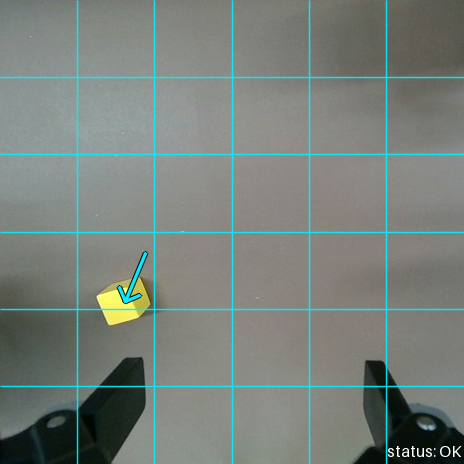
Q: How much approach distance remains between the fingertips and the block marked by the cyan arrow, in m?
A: ~0.358 metres.
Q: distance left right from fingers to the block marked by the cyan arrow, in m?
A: Left: 0.208 metres.
